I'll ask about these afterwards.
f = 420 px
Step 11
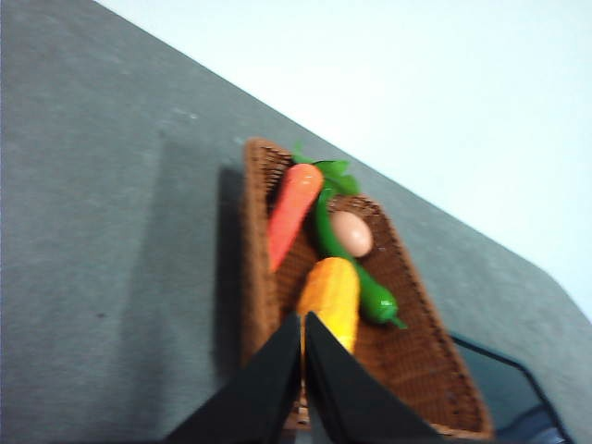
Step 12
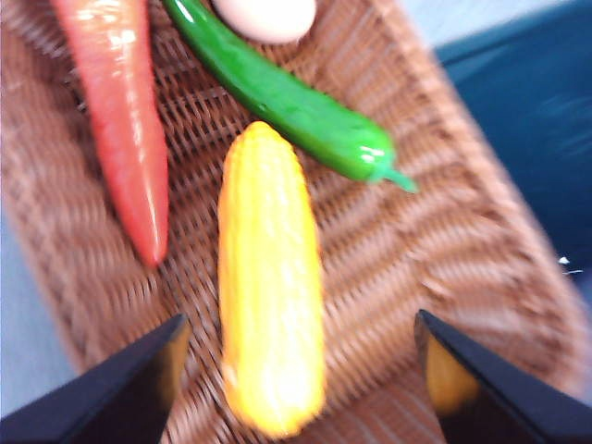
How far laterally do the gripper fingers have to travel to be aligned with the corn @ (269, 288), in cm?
left by 1.5 cm
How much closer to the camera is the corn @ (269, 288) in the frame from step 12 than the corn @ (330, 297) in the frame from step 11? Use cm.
12.9 cm
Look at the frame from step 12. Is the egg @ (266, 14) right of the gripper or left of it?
left
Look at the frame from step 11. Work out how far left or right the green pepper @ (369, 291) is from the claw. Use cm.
right by 6.0 cm
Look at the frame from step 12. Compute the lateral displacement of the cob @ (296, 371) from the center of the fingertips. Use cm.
left by 0.4 cm
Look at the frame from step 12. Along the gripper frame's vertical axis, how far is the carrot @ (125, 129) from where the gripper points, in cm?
up by 4.2 cm
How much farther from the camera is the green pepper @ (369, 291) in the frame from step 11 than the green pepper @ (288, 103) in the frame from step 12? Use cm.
16.4 cm
